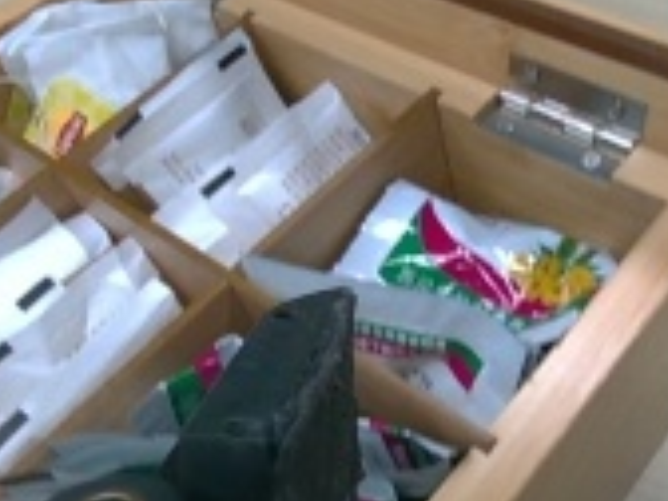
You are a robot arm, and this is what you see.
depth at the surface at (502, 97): 213 mm
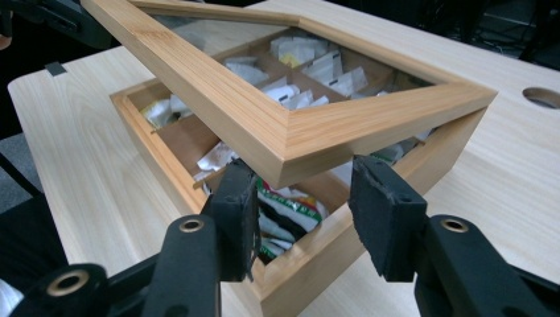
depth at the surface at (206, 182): 182 mm
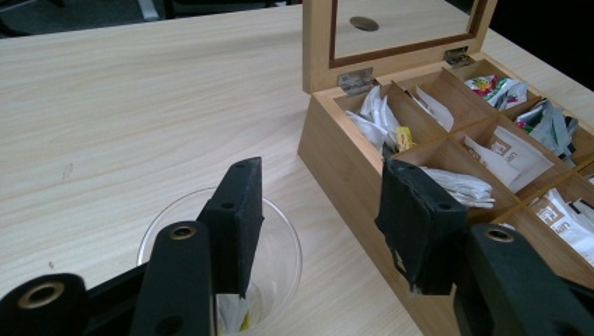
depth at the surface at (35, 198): 231 mm
